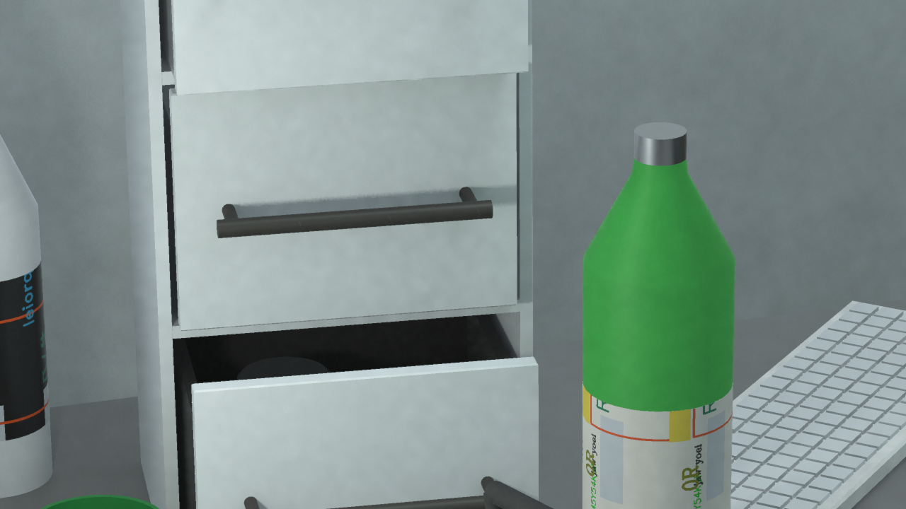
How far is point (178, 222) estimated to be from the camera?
84.98 inches

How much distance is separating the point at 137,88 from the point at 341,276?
170 millimetres

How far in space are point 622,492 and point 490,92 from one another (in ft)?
0.817

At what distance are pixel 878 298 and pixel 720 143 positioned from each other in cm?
20.9

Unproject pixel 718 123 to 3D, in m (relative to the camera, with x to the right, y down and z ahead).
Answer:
(0.213, -0.105, 2.937)

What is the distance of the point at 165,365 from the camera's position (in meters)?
2.202

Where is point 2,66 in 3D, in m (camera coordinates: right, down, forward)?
(-0.338, -0.141, 2.745)

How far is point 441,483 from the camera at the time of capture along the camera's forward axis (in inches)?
85.75

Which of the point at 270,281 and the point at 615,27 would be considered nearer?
the point at 270,281

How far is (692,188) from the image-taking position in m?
2.093

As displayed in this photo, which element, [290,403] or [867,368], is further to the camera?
[867,368]

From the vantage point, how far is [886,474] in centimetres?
238.3

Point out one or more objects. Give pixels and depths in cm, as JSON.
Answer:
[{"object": "keyboard", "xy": [824, 416], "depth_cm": 243.4}]

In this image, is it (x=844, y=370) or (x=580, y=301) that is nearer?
(x=844, y=370)

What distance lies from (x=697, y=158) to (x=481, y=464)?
81.0cm

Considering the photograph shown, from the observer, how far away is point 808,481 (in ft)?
7.680

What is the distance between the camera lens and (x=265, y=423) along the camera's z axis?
214.4 cm

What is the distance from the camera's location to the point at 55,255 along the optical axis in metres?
2.810
